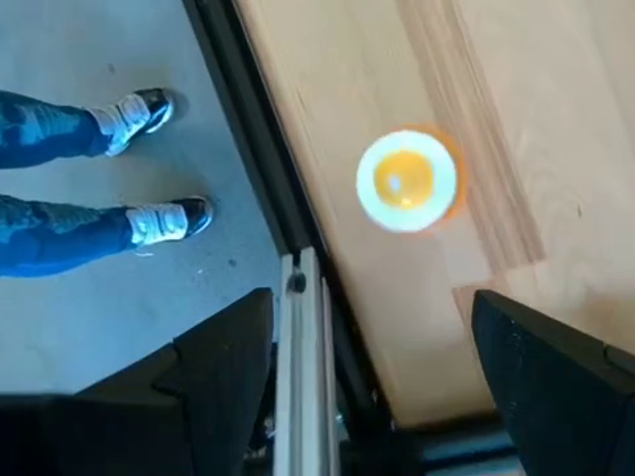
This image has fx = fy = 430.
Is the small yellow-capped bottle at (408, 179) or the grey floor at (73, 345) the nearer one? the small yellow-capped bottle
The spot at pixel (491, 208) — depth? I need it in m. about 0.197m
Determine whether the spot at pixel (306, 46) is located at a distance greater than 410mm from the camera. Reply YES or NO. NO
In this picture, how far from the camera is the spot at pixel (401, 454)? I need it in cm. about 21.3cm
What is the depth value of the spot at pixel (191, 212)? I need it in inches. about 44.9in
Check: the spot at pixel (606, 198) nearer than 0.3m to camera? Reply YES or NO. YES
